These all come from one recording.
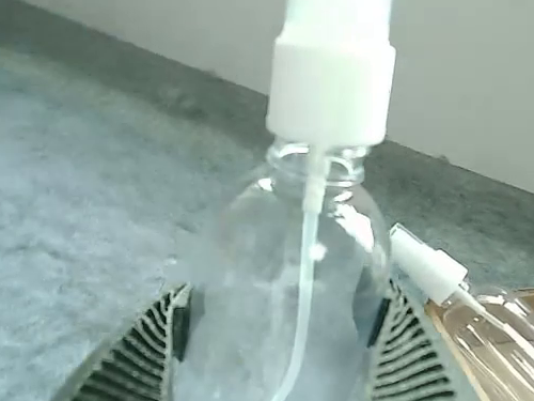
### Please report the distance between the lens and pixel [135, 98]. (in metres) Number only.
0.439

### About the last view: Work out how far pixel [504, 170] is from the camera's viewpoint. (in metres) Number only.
0.435

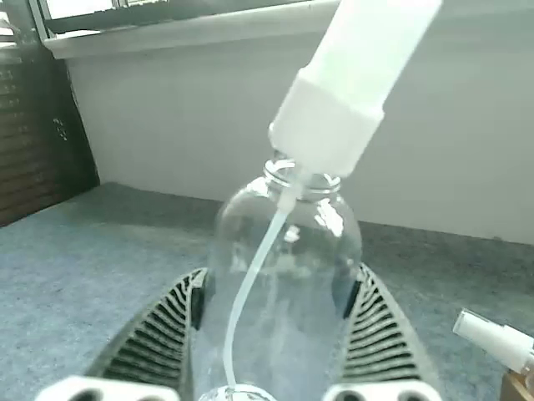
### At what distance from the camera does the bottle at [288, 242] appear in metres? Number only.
0.100

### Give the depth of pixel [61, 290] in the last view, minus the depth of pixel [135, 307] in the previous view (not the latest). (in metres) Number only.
0.181

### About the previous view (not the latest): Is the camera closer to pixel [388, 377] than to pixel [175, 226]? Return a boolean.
True

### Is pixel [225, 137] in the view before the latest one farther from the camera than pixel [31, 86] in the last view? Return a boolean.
False

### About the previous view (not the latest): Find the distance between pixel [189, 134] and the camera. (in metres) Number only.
0.409

